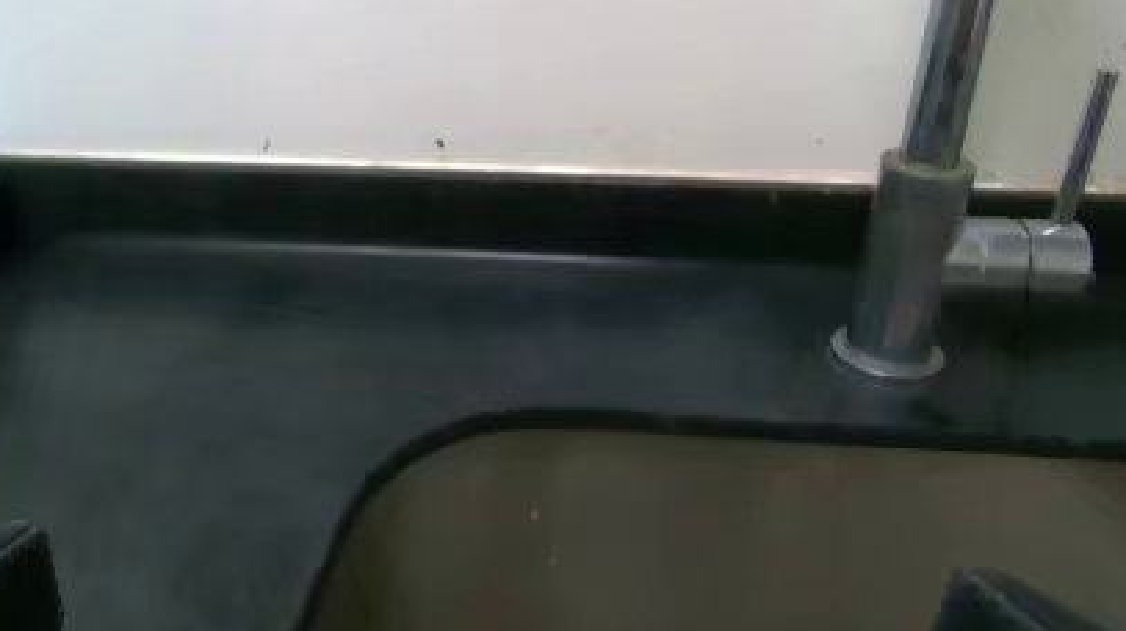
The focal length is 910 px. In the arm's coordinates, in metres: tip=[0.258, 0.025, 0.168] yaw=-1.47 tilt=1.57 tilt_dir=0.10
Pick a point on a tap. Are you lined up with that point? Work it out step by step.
Tap: at (942, 101)
Where the gripper would land if lowered straight down: below the picture
Gap right in the picture ≈ 0.169 m
Gap up in the picture ≈ 0.281 m
Picture right, in the arm's axes = (cos(yaw), sin(yaw)) = (cos(-1.47), sin(-1.47)) = (0.101, -0.995)
Picture up, in the arm's axes = (-sin(yaw), cos(yaw)) = (0.995, 0.101)
Move = gap right * picture right + gap up * picture up = 0.169 * (0.101, -0.995) + 0.281 * (0.995, 0.101) = (0.297, -0.140) m
New position = tip + move = (0.258, 0.025) + (0.297, -0.140) = (0.555, -0.115) m
Length of the move = sqrt(0.297^2 + (-0.140)^2) = 0.328 m
Lined up (within 0.02 m)? 0.328 >= 0.02, so no
